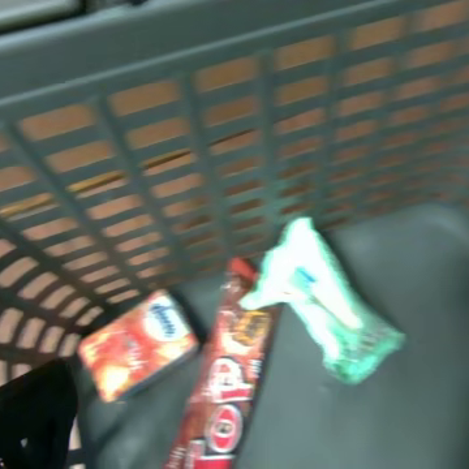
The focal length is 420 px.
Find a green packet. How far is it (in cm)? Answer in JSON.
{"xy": [304, 282], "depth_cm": 32.2}
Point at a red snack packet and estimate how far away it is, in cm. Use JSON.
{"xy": [219, 404], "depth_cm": 30.7}
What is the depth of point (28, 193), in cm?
20.1
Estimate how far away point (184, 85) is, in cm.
18.0
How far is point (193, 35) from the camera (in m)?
0.162
